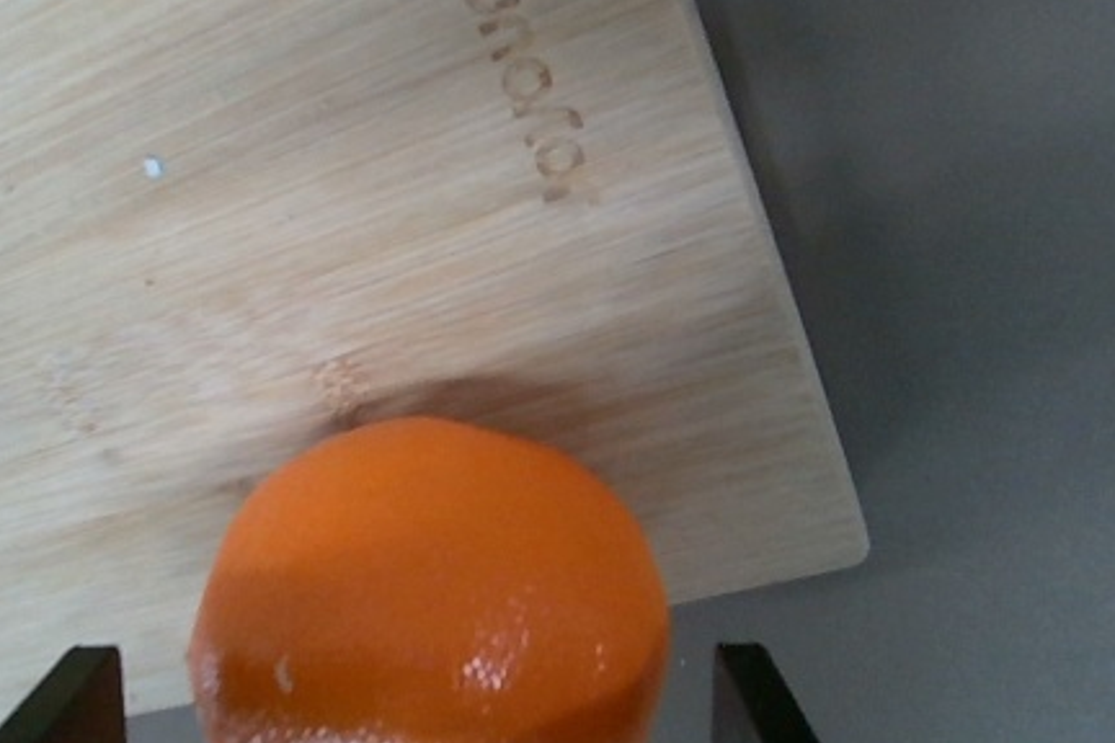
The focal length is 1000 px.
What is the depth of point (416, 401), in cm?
18.3
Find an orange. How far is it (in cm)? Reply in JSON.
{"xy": [429, 641], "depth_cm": 13.6}
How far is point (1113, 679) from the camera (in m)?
0.204
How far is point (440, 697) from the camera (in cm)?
13.5
